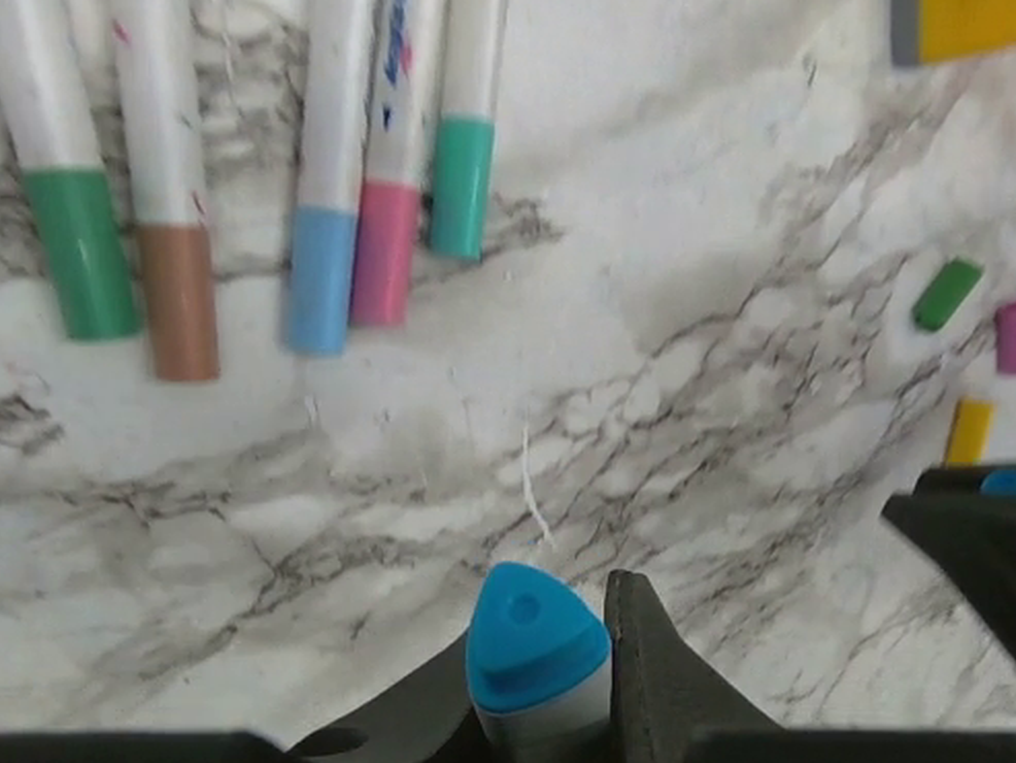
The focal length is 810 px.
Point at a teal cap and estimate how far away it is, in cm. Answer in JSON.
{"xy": [466, 139], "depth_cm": 18.1}
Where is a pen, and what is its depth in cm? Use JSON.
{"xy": [21, 19], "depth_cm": 13.3}
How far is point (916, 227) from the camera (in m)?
0.29
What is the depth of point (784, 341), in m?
0.27
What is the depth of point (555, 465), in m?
0.23
